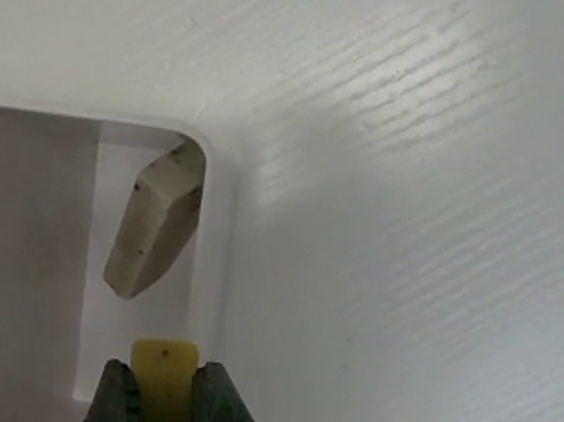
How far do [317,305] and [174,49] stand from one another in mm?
93

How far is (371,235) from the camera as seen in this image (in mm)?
233

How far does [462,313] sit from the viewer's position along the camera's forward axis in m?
0.23

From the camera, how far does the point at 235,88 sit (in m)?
0.23

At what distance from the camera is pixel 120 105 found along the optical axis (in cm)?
23.2

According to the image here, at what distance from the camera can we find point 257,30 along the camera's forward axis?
23.0cm

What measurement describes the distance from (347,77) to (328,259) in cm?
5.6

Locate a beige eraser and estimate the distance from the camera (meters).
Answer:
(147, 225), 0.190 meters

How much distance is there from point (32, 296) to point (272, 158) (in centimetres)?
8.7

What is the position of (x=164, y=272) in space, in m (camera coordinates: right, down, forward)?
(-0.037, 0.019, 0.228)

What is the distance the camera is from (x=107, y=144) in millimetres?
228

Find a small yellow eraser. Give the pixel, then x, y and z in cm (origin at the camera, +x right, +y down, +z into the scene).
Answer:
(166,365), at (-2.1, 2.8, 13.0)

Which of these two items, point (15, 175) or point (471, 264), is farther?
point (471, 264)

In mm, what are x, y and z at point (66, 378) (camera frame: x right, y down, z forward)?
(-69, 53, 224)

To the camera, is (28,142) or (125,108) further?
(125,108)

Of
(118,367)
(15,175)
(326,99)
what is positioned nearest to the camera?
(118,367)

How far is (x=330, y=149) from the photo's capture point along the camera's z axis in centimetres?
23.2

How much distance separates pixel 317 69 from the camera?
23.0cm

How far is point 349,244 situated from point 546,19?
86mm
